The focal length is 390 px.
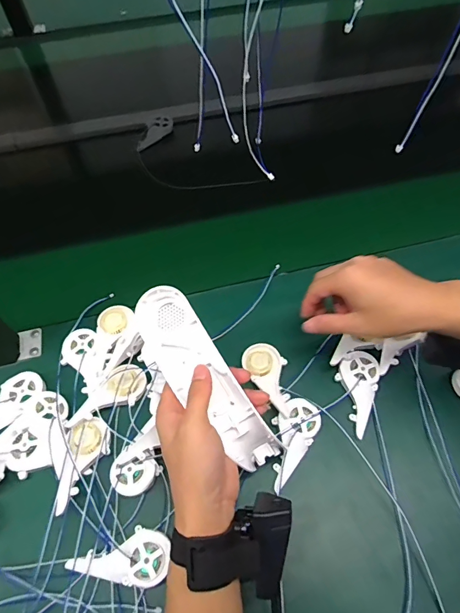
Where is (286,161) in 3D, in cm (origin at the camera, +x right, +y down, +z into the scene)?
(12.0, -30.6, 82.6)

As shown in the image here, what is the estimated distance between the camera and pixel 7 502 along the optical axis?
0.394 metres

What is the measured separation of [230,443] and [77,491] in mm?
162

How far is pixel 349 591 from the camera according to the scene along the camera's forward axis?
1.145 feet

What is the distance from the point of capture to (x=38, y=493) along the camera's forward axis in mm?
403

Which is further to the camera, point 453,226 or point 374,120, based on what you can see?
point 374,120

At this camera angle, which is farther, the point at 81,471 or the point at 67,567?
the point at 81,471

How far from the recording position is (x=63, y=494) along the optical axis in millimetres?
376

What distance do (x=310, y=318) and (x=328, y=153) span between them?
507 millimetres

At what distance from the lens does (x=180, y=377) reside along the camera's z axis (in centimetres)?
35.6

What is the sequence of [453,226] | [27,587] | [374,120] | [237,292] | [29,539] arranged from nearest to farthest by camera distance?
1. [27,587]
2. [29,539]
3. [237,292]
4. [453,226]
5. [374,120]

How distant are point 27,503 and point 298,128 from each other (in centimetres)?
76.1

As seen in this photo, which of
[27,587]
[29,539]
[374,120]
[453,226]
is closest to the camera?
[27,587]

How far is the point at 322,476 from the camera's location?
40.0 cm

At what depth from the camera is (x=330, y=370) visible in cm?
46.9

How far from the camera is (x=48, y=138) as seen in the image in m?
0.769

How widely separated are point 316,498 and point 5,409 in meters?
0.347

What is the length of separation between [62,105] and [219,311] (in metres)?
1.005

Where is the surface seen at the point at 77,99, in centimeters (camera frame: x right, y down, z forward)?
(-44.9, -60.9, 115.1)

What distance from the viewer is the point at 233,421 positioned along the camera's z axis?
35.0 centimetres

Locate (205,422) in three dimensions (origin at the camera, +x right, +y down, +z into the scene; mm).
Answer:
(-19, 92, 310)

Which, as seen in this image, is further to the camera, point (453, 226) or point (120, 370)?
point (453, 226)

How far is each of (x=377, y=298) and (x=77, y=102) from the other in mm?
1151
